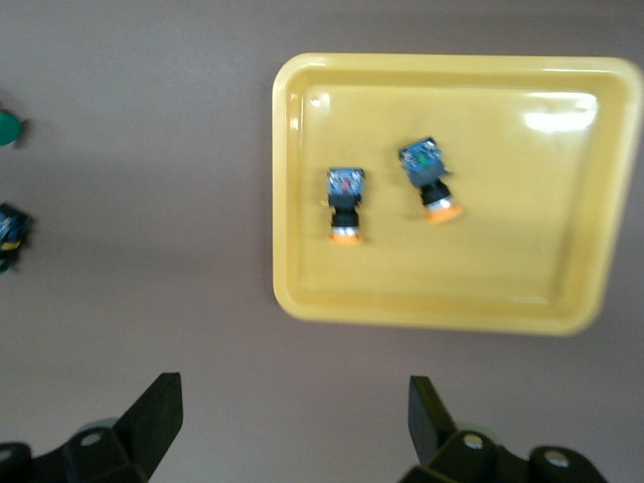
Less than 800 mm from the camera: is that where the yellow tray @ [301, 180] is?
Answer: yep
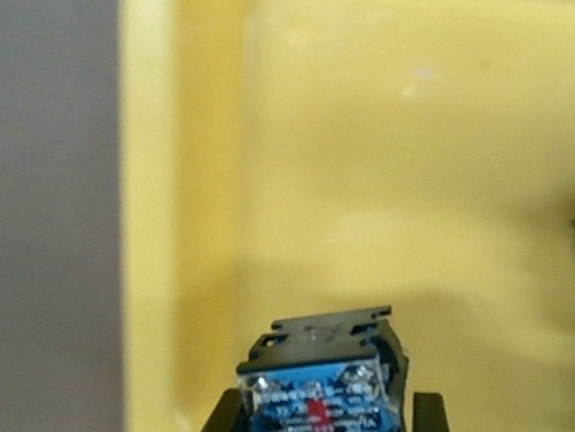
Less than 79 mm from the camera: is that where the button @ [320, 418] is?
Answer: nope
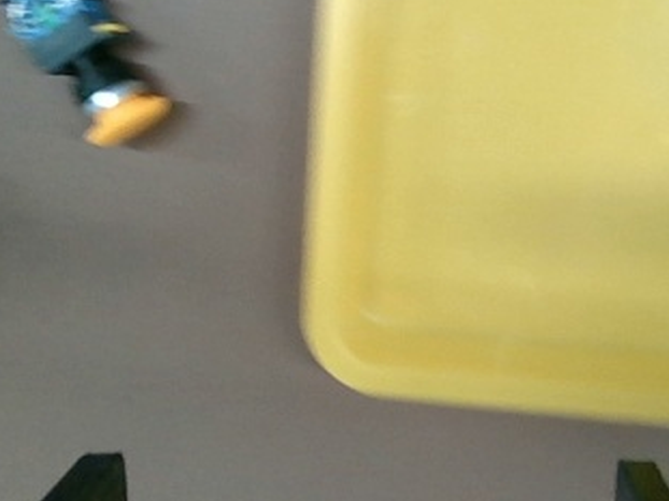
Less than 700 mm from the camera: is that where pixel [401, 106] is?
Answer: yep
